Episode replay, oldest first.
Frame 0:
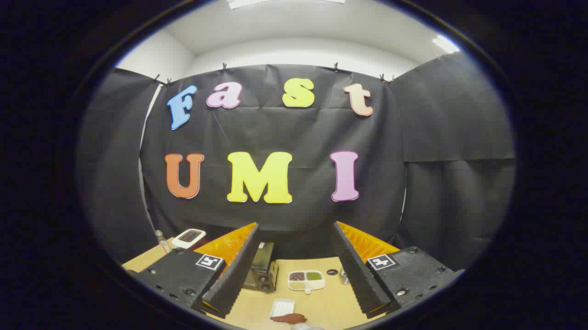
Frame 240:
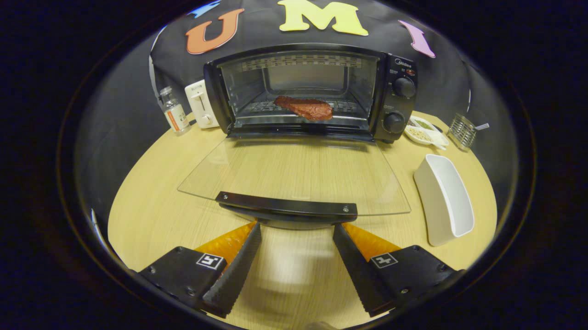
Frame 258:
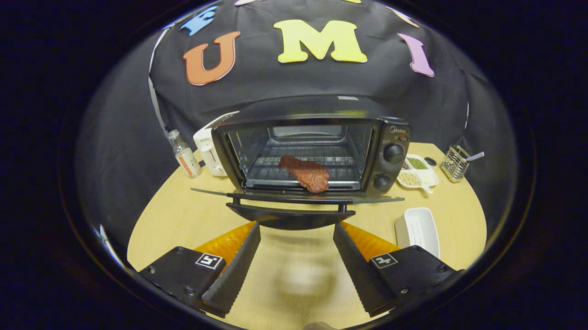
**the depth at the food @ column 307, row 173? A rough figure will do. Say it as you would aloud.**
Twenty-eight centimetres

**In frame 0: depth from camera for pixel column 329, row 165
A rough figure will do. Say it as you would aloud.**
Seventy-seven centimetres

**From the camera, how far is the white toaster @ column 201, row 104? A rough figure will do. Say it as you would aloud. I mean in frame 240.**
Twenty-eight centimetres

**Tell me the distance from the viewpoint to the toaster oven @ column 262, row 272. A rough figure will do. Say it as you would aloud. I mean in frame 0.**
Thirty-three centimetres

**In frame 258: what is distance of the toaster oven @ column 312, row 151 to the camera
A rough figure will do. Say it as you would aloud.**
Forty centimetres

